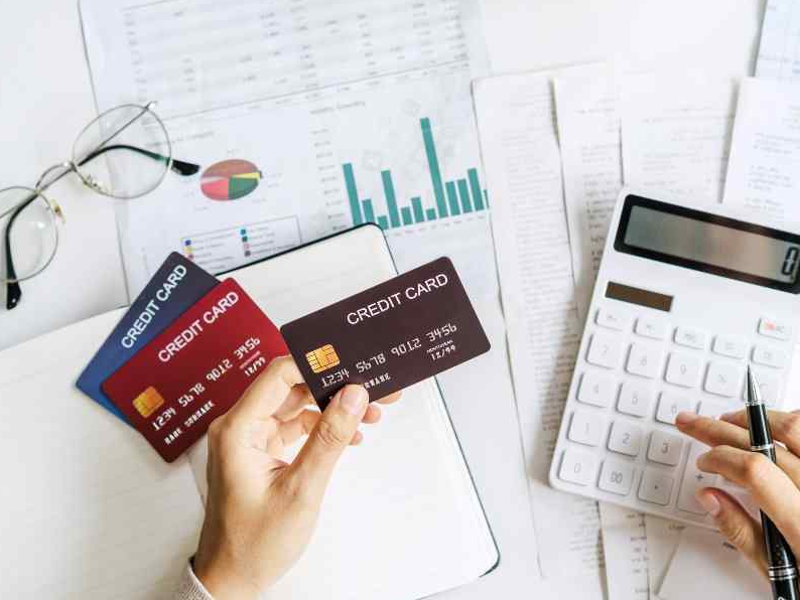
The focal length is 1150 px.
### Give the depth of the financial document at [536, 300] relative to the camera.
Roughly 61.4 centimeters.

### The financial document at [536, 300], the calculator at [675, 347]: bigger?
bigger is the financial document

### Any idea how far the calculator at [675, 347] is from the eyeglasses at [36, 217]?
I get 34.8 centimeters.

